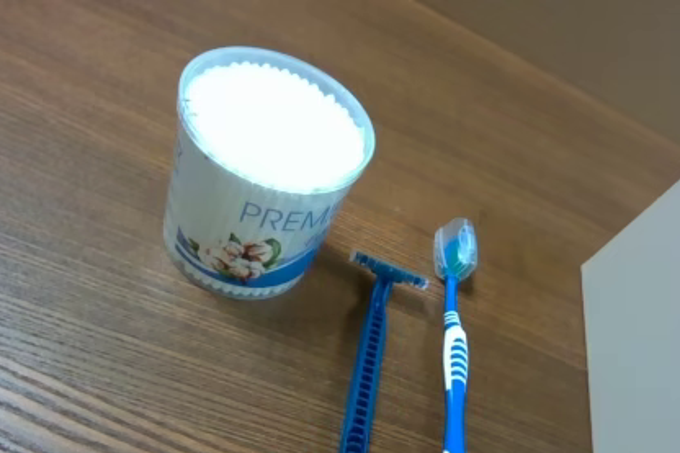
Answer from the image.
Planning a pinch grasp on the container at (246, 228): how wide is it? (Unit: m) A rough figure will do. 0.07
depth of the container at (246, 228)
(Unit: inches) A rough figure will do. 8
